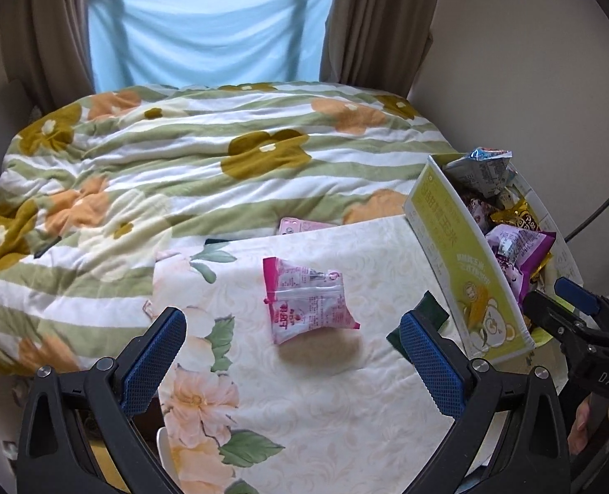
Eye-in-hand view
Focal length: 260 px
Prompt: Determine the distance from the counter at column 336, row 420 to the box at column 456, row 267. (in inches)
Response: Approximately 9.8 in.

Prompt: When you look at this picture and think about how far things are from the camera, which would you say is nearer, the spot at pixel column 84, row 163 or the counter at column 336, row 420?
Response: The counter at column 336, row 420 sits closer.

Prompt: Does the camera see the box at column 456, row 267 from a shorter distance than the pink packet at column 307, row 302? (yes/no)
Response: no

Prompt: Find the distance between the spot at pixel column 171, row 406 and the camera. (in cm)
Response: Roughly 21.3 cm from the viewpoint.

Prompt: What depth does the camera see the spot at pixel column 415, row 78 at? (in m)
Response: It's about 1.123 m away.

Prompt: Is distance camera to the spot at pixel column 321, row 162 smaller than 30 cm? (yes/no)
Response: no

